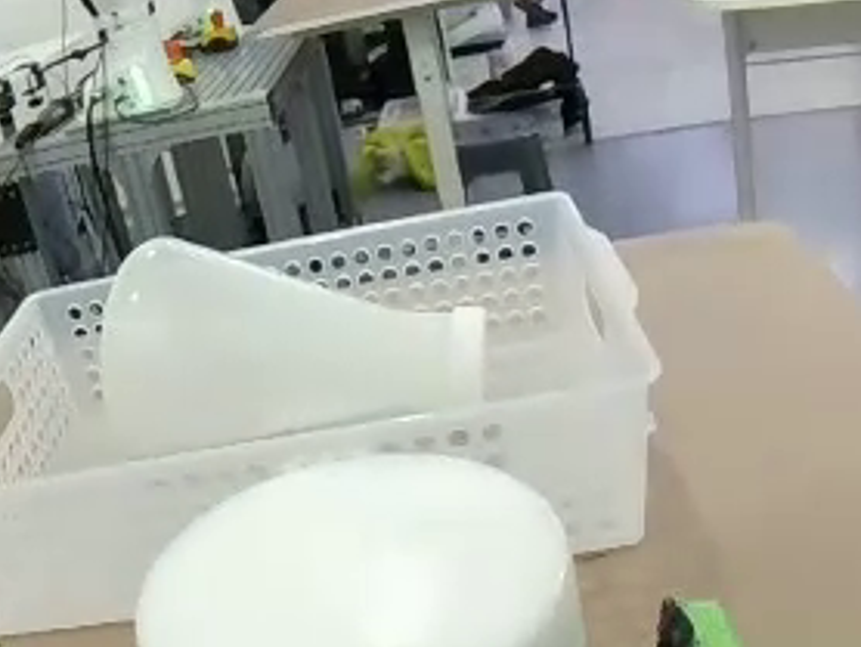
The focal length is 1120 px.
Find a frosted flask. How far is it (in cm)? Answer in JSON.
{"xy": [224, 348], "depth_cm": 48.9}
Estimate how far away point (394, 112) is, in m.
4.270
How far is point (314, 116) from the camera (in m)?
2.702
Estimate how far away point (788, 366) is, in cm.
49.7
